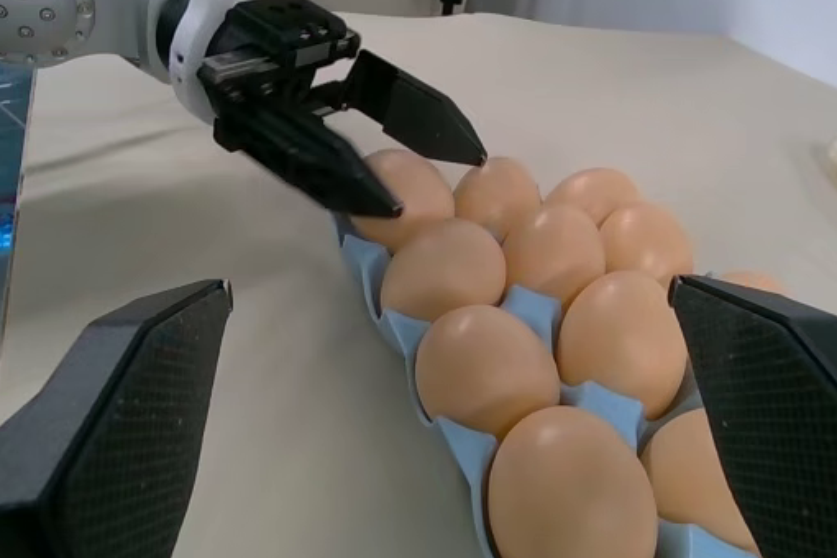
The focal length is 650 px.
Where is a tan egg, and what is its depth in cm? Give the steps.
Location: (486, 371)
Endpoints: (424, 405), (537, 336)
Span in pixels = √((537 - 424)² + (405 - 336)²) = 132 px
Real span ≈ 4.1 cm
Distance = focal length × real span / span in pixels = 650 × 4.1 / 132 = 20.2 cm
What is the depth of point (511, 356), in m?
0.195
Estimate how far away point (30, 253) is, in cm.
25.7
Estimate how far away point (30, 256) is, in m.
0.256
